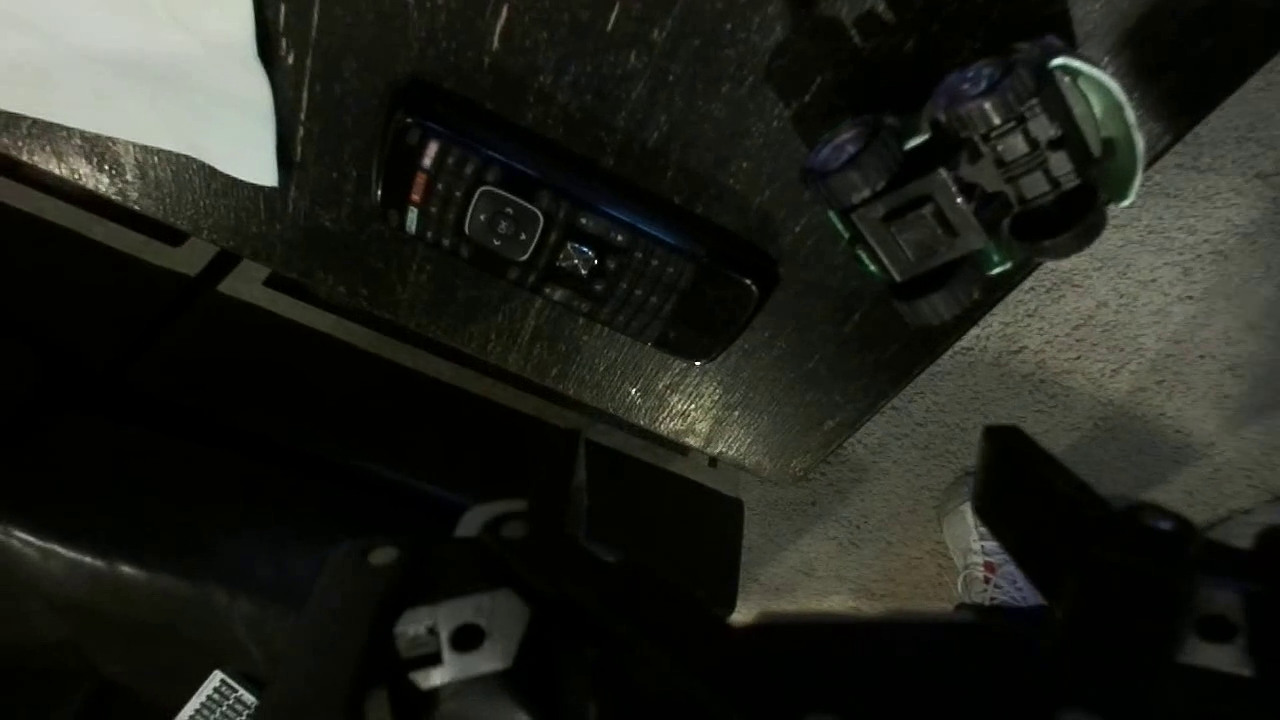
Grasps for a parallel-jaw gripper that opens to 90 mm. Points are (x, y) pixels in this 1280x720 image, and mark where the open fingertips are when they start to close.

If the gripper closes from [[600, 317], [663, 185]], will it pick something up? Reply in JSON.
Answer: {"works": true}

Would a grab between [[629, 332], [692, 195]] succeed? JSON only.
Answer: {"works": true}

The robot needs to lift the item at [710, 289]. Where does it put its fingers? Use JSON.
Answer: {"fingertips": [[519, 300], [604, 129]]}

